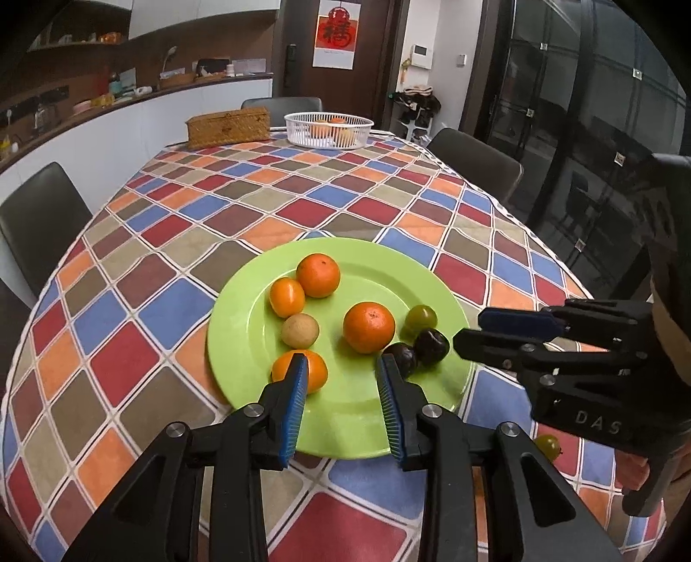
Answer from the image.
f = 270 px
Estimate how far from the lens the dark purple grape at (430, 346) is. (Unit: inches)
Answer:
7.4in
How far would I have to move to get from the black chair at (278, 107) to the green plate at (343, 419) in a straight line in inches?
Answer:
46.2in
